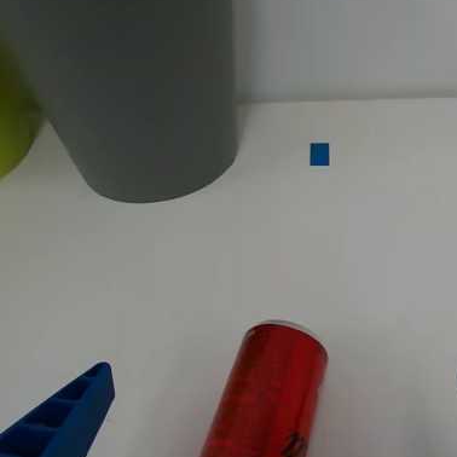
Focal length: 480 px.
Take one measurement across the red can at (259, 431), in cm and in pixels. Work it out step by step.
True span ~ 4.9 cm
Edge pixels: (214, 417), (307, 446)
Apparent span = sqrt((307 - 214)**2 + (446 - 417)**2) = 97 px
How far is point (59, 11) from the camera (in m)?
0.285
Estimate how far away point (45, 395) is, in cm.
30.0
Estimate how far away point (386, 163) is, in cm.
45.1
